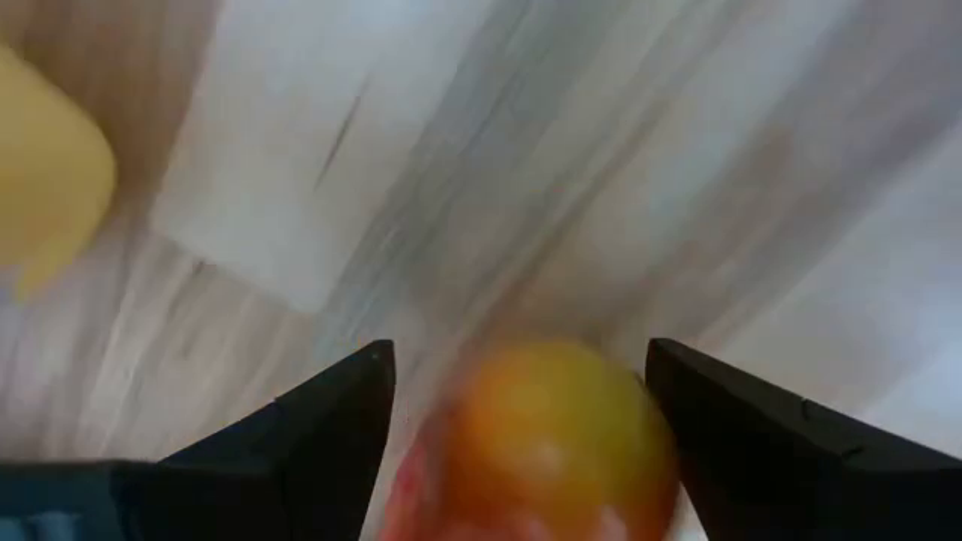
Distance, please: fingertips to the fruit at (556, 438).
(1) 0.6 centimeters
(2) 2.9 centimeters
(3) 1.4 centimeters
(2)
